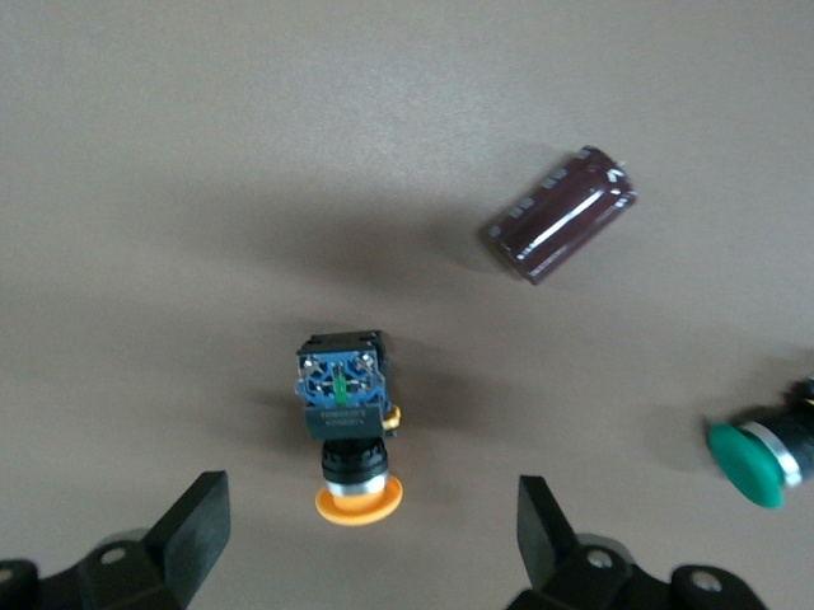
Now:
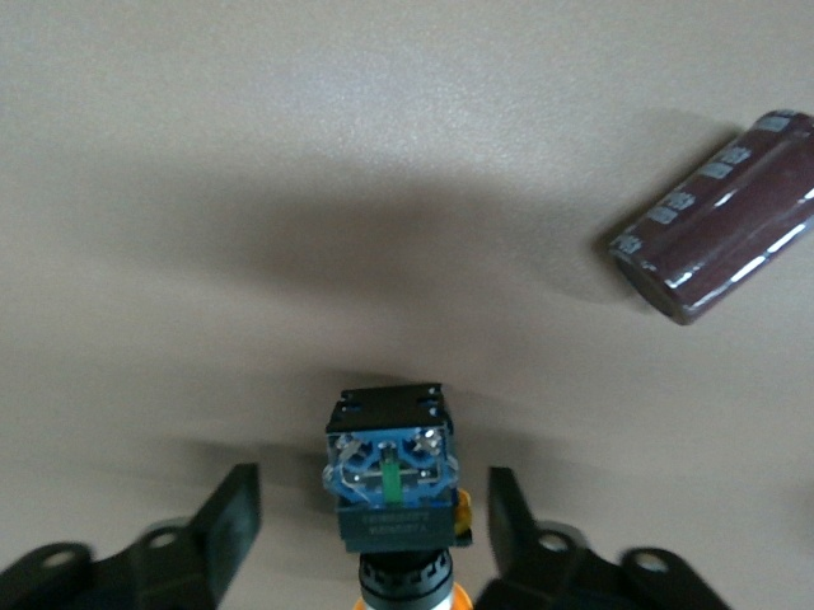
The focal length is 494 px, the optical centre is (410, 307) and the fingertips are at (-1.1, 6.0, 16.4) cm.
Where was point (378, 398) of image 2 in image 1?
[335, 337]
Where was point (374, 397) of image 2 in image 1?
[332, 337]
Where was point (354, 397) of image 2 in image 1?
[319, 337]
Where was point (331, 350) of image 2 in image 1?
[303, 305]
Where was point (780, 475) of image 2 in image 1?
[620, 393]
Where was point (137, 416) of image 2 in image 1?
[167, 352]
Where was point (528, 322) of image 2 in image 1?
[439, 286]
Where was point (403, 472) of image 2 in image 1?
[348, 382]
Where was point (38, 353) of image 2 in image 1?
[100, 308]
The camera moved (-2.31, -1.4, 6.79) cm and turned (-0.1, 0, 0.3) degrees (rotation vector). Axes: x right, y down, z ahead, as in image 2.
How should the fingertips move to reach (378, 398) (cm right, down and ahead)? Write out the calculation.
In image 1: (335, 337)
Lens distortion: small
With the camera's turn undone = (335, 337) rotated by (0.1, 0, -0.3) degrees = (335, 337)
Disparity in y = 337 - 398 = -61 px
Pixels from centre = 337 - 307 = 30 px
Depth = (focal length · move down - pixels from centre · move ahead) / disparity = (494 · (-1.4) - 30 · 6.79) / (-61) = (-691.6 - 203.7) / (-61) = -895.3 / (-61) = 14.7 cm
Right of the camera = (x - centre x) · depth / focal length = (378 - 410) · 14.7 / 494 = -1.0 cm
Down from the camera = (y - centre y) · depth / focal length = (398 - 307) · 14.7 / 494 = 2.7 cm
Offset = (right, down, depth) - fingertips = (-1.0, 2.7, 14.7) - (-1.1, 6.0, 16.4) = (0.1, -3.3, -1.7) cm
Between the fingers? no
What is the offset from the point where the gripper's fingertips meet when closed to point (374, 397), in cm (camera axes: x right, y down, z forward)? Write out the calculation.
In image 1: (332, 337)
Lens distortion: small
With the camera's turn undone = (332, 337) rotated by (0.1, 0, -0.3) degrees = (332, 337)
Disparity in y = 337 - 397 = -60 px
Pixels from centre = 337 - 307 = 30 px
Depth = (focal length · move down - pixels from centre · move ahead) / disparity = (494 · (-1.4) - 30 · 6.79) / (-60) = (-691.6 - 203.7) / (-60) = -895.3 / (-60) = 14.9 cm
Right of the camera = (x - centre x) · depth / focal length = (374 - 410) · 14.9 / 494 = -1.1 cm
Down from the camera = (y - centre y) · depth / focal length = (397 - 307) · 14.9 / 494 = 2.7 cm
Offset = (right, down, depth) - fingertips = (-1.1, 2.7, 14.9) - (-1.1, 6.0, 16.4) = (0.0, -3.3, -1.5) cm
Between the fingers? no
